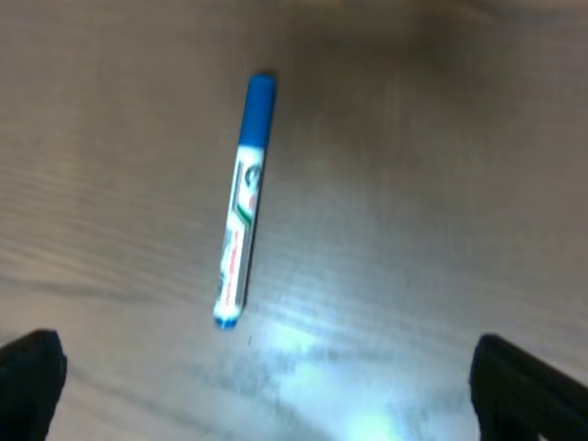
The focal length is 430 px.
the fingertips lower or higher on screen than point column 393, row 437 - higher
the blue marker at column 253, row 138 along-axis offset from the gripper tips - 15.1 centimetres
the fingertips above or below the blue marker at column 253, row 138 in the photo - below
